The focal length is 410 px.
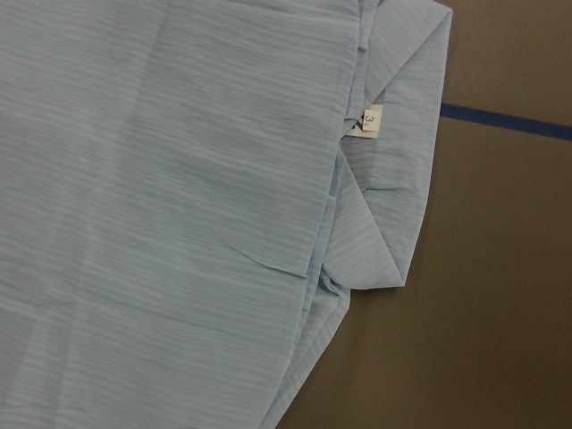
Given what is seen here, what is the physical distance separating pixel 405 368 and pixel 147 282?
7.41 inches

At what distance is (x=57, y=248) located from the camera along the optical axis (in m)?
0.294

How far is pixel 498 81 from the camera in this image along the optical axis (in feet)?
0.966

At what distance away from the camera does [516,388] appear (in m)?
0.279

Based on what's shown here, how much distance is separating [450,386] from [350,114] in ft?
0.656

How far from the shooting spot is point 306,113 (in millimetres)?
295

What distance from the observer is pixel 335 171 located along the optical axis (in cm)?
29.2

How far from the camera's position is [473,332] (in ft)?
0.929

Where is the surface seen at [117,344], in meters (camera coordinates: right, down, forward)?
(-0.118, 0.091, 0.287)

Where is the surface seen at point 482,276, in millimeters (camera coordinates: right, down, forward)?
(135, 44, 286)

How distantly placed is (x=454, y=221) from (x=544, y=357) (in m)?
0.110

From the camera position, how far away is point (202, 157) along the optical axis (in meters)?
0.295

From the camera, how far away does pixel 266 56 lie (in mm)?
299

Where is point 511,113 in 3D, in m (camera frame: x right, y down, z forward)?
(0.159, -0.071, 0.293)

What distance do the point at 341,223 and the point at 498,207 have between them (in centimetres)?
11.0

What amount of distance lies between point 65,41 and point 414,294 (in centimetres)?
31.1

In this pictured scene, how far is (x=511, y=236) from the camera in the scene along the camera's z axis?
28.7 cm

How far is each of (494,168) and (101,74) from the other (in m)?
0.290
